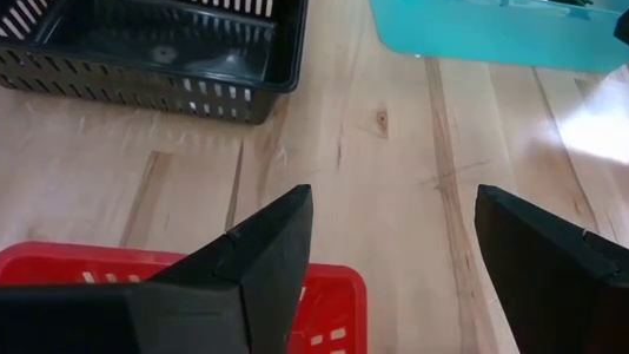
**Would swinging the camera right bring the red basket at 35,263 closer to the middle of the image?**
no

**Dragging the black basket at 149,18 to the right in the image: toward the centre or away from the centre?**
toward the centre

